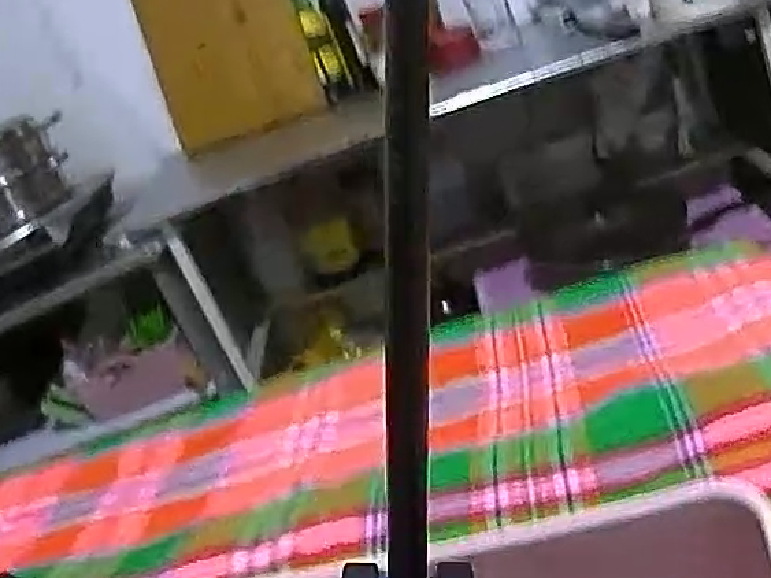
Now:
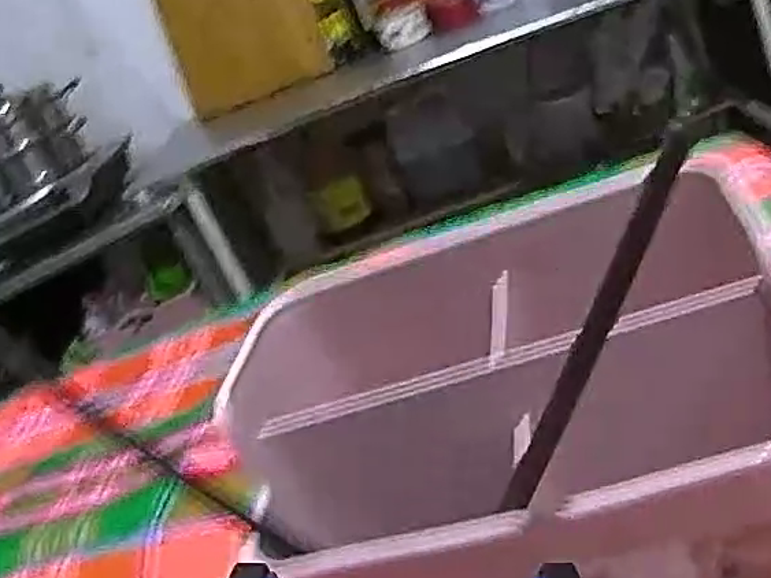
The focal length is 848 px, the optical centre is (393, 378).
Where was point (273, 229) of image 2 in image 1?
[258, 270]
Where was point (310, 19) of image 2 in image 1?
[303, 52]
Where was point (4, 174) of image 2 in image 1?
out of view
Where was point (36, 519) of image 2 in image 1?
out of view
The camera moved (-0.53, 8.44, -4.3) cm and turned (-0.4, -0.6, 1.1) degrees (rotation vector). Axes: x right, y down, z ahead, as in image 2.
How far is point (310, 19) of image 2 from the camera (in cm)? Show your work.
In image 1: (303, 52)
Lens distortion: too large to triangulate
Estimated depth ≈ 153.7 cm
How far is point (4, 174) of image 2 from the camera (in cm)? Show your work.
In image 1: out of view, so can't triangulate
Estimated depth ≈ 142.6 cm
